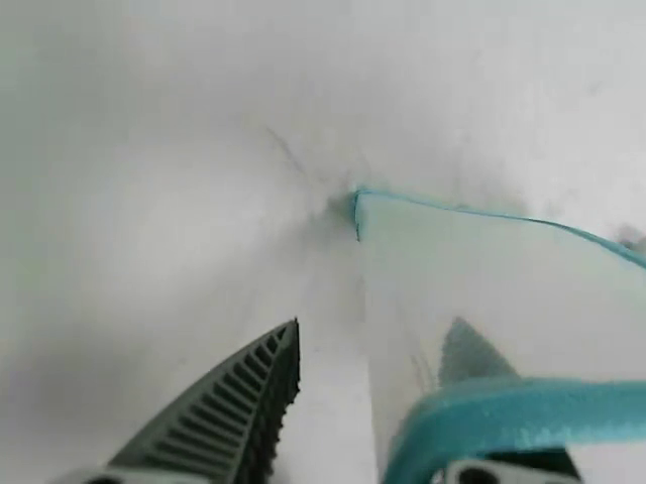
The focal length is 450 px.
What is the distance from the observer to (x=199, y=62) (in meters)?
0.270

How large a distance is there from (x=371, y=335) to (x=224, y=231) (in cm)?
10.8

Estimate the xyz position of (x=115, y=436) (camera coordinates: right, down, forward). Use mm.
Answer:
(-124, 114, 274)

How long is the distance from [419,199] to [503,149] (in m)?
0.057

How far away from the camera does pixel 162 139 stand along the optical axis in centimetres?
27.1

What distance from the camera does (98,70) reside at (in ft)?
0.887

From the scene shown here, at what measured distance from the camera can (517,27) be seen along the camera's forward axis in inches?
10.63

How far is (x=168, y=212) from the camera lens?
0.272 metres

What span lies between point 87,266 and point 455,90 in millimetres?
242

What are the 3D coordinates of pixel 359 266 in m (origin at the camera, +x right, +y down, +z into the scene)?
(0.022, 0.013, 0.273)

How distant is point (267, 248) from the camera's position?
0.272m

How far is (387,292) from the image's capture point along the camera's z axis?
0.260m

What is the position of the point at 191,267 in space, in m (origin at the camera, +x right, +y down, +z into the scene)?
(-0.079, 0.013, 0.272)

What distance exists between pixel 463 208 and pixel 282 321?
0.419 ft

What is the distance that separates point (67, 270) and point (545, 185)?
0.289 meters

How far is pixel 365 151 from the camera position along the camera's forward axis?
27.1 centimetres

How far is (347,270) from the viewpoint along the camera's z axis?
27.3cm

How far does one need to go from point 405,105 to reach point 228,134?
0.106 meters
